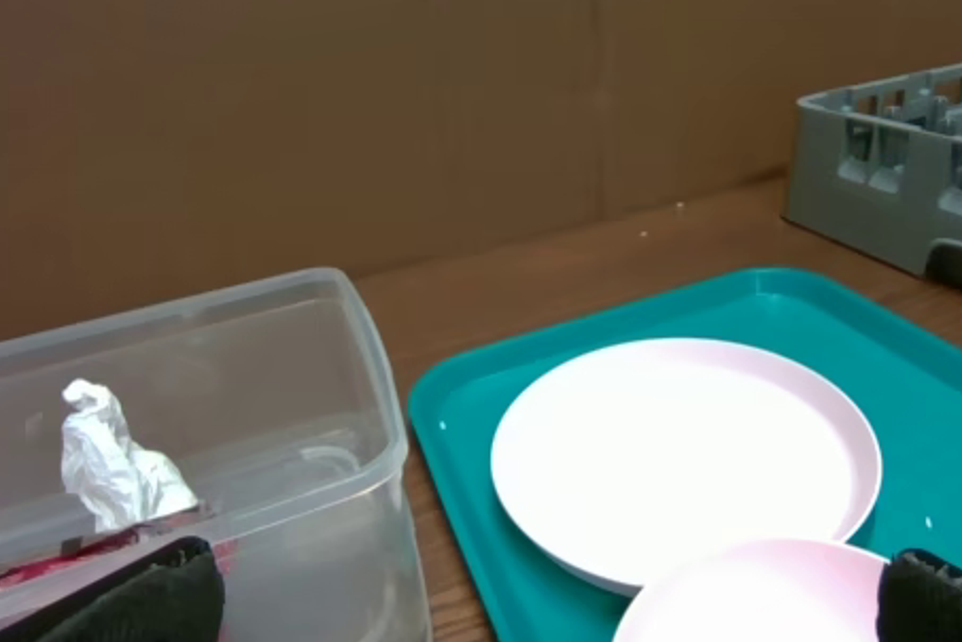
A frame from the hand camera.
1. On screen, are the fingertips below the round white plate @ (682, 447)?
Yes
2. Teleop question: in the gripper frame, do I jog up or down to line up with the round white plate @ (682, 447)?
Down
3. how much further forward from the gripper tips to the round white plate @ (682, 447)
22.7 centimeters
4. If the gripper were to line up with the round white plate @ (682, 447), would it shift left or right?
Right
